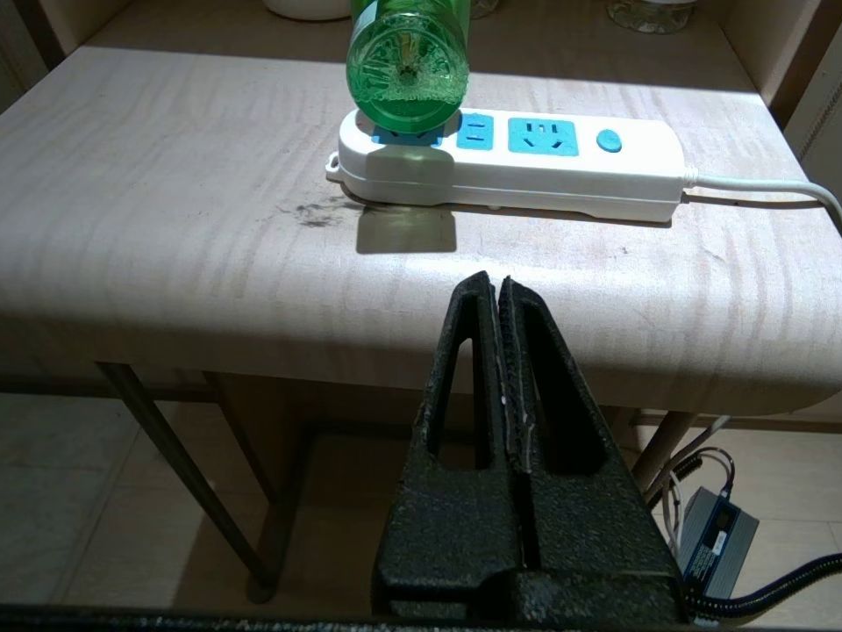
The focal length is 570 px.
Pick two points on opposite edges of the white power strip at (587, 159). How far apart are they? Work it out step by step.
Real size ≈ 5.1 cm
Edges: (584, 213), (591, 116)
Size in the image = sqrt((591 - 584)^2 + (213 - 116)^2) = 97 px
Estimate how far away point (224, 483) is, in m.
1.101
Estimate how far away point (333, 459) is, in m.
1.149
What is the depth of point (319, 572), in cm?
101.8
